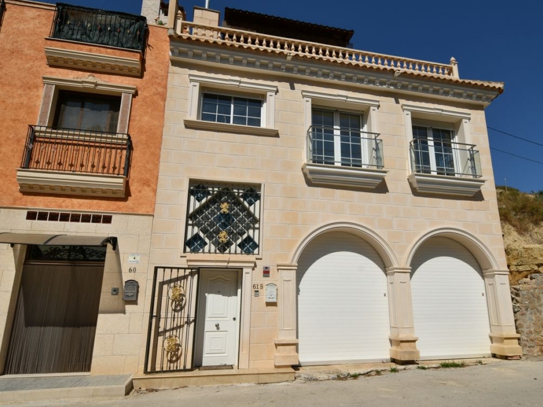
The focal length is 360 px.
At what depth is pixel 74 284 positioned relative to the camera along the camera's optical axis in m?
7.91

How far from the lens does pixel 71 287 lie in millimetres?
7887

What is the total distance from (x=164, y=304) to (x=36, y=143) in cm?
466

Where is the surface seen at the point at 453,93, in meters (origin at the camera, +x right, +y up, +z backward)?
(5.47, 3.30, -10.45)

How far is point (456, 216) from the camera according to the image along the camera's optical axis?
379 inches

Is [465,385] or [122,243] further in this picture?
[122,243]

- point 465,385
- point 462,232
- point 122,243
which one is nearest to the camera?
point 465,385

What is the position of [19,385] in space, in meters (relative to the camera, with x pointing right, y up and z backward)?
(-4.44, -3.21, -6.62)

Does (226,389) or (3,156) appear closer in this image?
(226,389)

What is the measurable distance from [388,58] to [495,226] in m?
5.78

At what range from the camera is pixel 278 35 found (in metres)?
13.3

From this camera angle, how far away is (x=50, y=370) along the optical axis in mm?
7536

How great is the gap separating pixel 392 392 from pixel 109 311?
581cm

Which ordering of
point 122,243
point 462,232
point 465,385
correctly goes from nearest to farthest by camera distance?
point 465,385 → point 122,243 → point 462,232

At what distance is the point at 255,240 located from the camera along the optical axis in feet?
28.3

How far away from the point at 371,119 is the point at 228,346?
6952 millimetres

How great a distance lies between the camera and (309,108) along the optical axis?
9.67m

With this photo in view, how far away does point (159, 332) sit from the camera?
7.69 metres

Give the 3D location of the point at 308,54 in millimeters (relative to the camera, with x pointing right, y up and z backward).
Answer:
(1004, 4049, -9640)

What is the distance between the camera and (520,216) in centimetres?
1791

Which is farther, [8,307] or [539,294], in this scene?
[539,294]

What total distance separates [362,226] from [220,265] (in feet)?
12.0

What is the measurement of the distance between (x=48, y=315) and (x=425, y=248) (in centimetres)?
909
